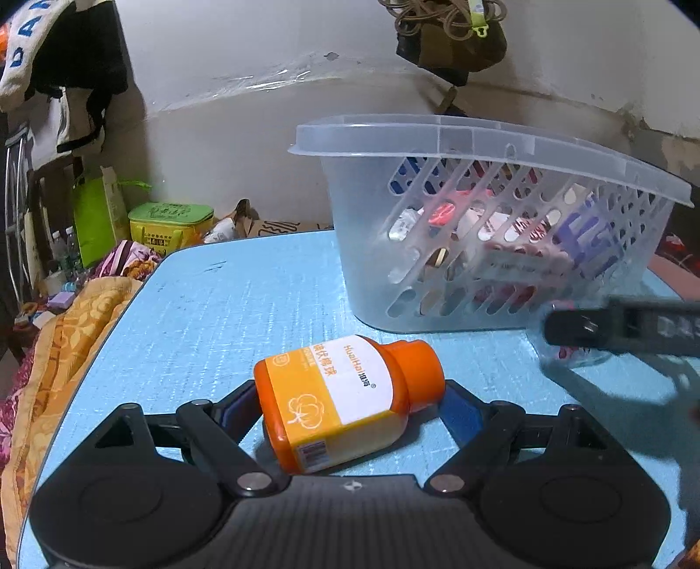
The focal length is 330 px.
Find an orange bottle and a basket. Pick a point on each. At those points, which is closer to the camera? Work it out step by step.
Orange bottle: at (336, 402), depth ≈ 11.6 cm
Basket: at (465, 224), depth ≈ 15.4 cm
Depths: 11.6 < 15.4
Closer to the camera: orange bottle
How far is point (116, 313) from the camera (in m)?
0.64
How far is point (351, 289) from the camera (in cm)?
20.4
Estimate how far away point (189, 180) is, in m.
0.90
